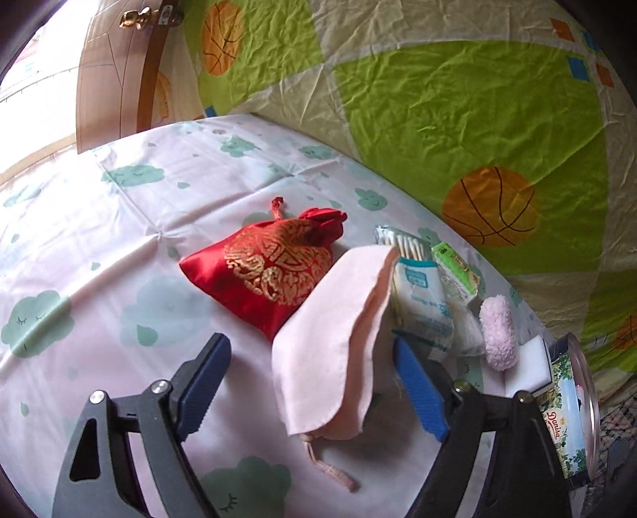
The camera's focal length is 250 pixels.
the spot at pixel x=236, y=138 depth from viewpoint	11.2 in
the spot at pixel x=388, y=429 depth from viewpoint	4.6 in
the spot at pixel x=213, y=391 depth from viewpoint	3.4 in
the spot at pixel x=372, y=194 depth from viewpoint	12.5 in
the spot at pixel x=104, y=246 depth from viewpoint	4.7 in
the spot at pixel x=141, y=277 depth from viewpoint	4.8 in
